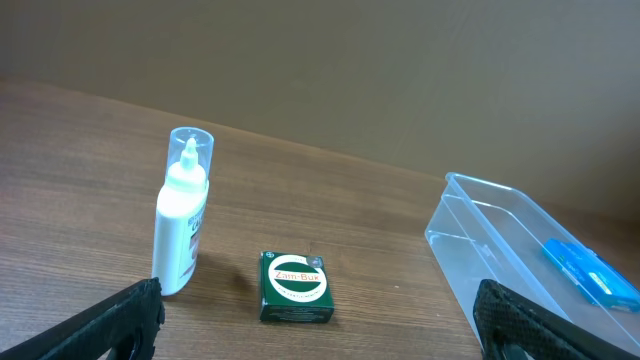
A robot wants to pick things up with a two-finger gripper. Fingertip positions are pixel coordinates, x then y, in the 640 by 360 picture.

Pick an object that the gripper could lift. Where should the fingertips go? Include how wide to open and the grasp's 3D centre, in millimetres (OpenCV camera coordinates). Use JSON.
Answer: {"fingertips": [[258, 258], [260, 331]], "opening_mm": 82, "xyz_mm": [-57, 101, 298]}

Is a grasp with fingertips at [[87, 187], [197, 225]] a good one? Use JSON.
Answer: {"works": false, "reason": "misses"}

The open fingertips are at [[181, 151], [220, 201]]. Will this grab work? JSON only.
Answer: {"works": true}

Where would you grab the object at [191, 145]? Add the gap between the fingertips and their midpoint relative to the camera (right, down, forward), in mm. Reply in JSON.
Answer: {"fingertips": [[148, 167], [221, 185]], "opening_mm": 52, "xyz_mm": [-98, -3, 234]}

